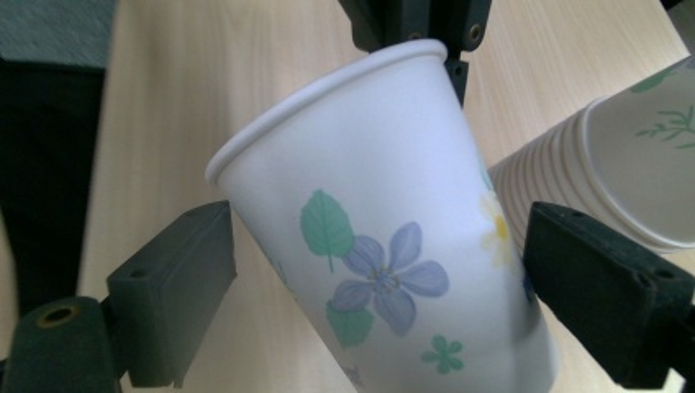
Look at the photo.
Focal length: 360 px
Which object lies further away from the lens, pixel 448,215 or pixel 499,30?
pixel 499,30
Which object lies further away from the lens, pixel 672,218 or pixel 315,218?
pixel 672,218
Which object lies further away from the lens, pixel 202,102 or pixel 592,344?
pixel 202,102
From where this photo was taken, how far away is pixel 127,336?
around 6.2 cm
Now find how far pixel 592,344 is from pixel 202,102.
around 21.4 cm
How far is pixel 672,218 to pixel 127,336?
around 17.2 cm
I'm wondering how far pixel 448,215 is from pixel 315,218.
around 2.7 cm
